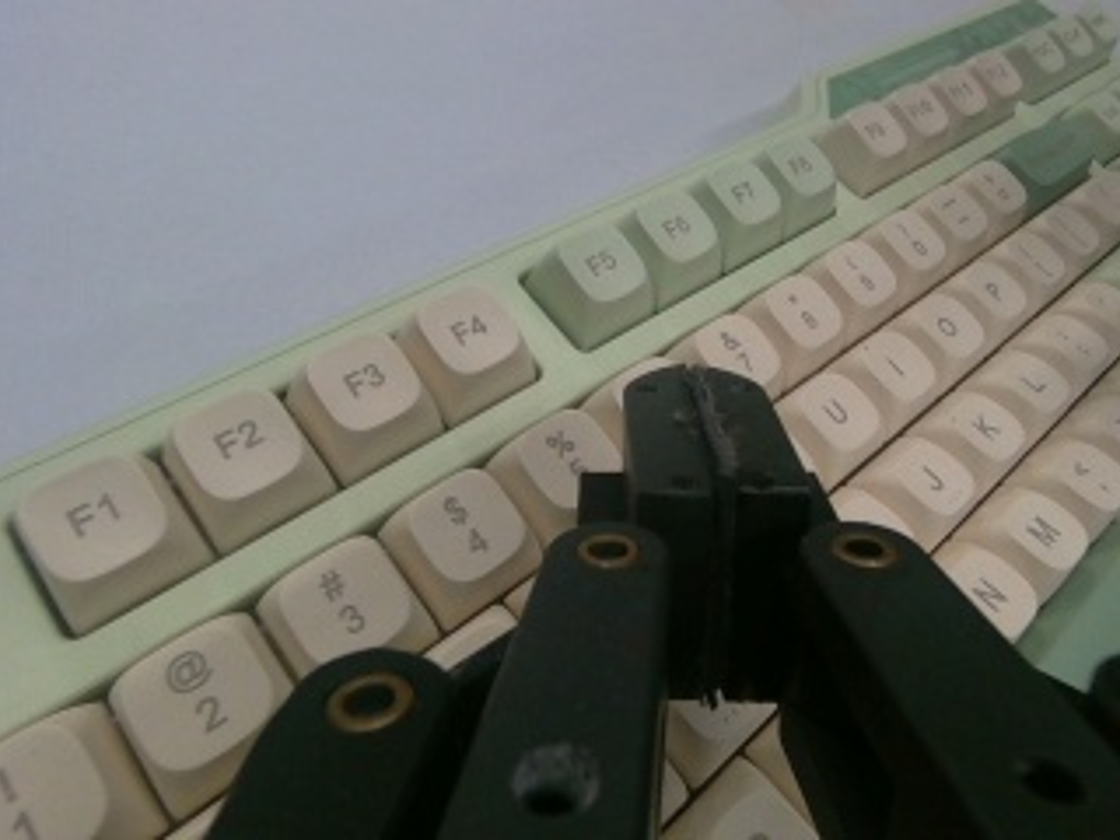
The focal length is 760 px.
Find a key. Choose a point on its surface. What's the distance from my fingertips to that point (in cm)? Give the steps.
Where the fingertips would meet: at (676, 433), depth: about 11.2 cm
Key: at (106, 533), depth: about 9.4 cm
Ahead = object depth - fingertip depth = 9.4 - 11.2 = -1.8 cm
Right of the fingertips: about -7.2 cm
Down from the fingertips: about 1.2 cm
Distance = sqrt(ahead^2 + right^2 + down^2) = sqrt((-1.8)^2 + (-7.2)^2 + 1.2^2) = 7.5 cm
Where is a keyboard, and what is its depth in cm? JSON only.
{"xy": [1044, 351], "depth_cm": 15.7}
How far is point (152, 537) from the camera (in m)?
0.095
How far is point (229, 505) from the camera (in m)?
0.100
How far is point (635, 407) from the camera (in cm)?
9.5
